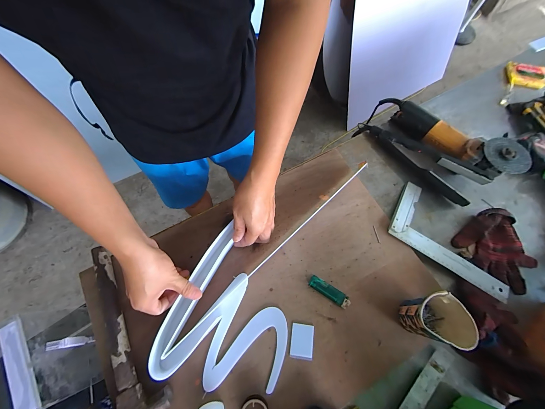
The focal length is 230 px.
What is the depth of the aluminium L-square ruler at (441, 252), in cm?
48.7
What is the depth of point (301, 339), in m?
0.407
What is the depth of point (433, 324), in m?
0.353
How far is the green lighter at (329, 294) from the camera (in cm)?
43.8
